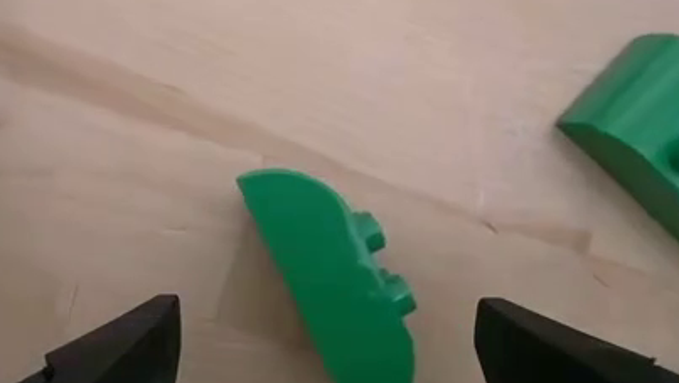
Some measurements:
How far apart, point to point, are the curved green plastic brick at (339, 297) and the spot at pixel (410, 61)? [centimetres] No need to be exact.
about 7 centimetres

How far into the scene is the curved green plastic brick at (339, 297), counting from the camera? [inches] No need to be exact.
about 5 inches

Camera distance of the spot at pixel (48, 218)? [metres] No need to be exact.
about 0.14 metres

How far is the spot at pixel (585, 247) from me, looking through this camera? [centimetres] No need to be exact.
about 16 centimetres

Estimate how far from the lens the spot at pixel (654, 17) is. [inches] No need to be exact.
about 7 inches

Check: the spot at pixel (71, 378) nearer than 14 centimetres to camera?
yep

